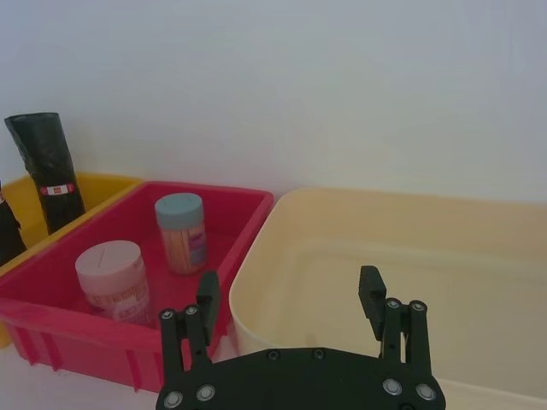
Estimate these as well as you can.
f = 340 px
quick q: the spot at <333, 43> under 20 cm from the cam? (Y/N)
N
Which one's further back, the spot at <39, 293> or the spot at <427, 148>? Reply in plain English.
Of the spot at <39, 293> and the spot at <427, 148>, the more remote from the camera is the spot at <427, 148>.
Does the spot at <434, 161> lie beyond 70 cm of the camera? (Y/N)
N
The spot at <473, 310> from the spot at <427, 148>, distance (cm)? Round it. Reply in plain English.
The spot at <427, 148> lies at a distance from the spot at <473, 310> of about 17 cm.
